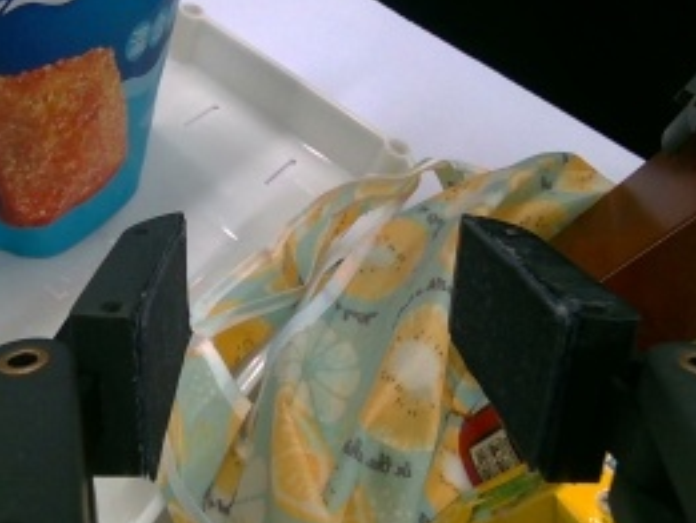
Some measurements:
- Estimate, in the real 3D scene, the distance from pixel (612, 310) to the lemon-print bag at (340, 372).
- 132 mm
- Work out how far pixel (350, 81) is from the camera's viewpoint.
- 455 mm
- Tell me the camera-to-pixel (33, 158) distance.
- 206 mm
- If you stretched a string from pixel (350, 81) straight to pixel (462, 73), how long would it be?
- 129 mm
